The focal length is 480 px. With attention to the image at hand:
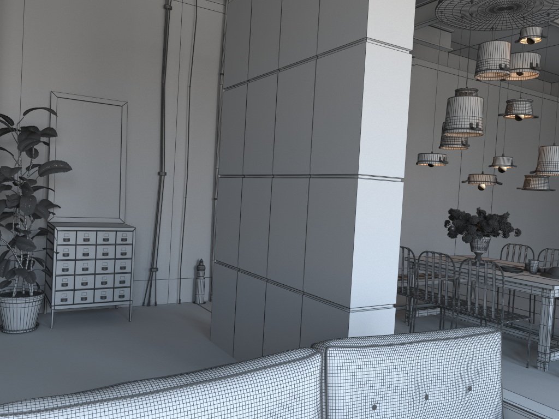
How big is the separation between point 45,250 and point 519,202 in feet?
28.9

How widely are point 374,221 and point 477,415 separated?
1.29 meters

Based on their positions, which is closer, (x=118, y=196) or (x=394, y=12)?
(x=394, y=12)

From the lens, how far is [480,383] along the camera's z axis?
2100mm

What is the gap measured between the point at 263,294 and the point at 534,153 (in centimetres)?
846

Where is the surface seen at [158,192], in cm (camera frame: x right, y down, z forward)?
(-150, -21, 597)

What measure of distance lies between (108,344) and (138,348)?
310 millimetres

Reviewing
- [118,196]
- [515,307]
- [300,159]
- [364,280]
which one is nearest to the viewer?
[364,280]

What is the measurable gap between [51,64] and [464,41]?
6.77 m

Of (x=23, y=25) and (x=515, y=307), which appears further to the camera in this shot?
(x=515, y=307)

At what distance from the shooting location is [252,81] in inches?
162

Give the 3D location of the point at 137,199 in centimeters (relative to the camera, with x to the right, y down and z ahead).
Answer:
(-171, -12, 585)

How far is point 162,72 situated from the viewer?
19.3 feet

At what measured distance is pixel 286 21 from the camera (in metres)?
3.68

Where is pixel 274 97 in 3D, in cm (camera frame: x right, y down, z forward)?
(-4, -88, 380)

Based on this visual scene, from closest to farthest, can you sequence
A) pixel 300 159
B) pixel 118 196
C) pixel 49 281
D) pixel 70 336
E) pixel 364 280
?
pixel 364 280, pixel 300 159, pixel 70 336, pixel 49 281, pixel 118 196

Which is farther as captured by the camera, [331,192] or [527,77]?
[527,77]

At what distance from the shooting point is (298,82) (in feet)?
11.5

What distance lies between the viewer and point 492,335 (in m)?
2.17

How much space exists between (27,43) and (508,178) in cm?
862

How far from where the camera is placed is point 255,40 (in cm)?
410

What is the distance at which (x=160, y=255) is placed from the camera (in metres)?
6.03

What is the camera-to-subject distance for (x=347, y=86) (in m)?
3.04
